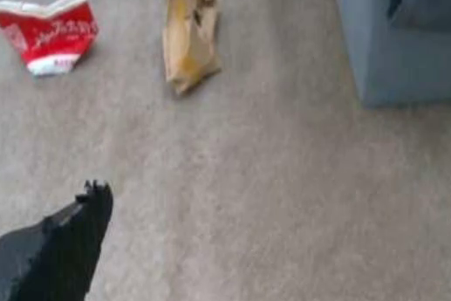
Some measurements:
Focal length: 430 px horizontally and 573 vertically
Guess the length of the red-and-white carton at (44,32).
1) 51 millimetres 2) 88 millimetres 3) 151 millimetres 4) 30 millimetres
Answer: 3
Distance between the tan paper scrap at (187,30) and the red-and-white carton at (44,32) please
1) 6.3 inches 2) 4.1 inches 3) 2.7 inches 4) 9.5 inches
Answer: 4
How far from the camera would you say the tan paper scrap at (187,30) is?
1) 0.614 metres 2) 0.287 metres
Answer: 1
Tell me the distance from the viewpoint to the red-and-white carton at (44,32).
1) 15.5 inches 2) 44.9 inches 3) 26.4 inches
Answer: 3
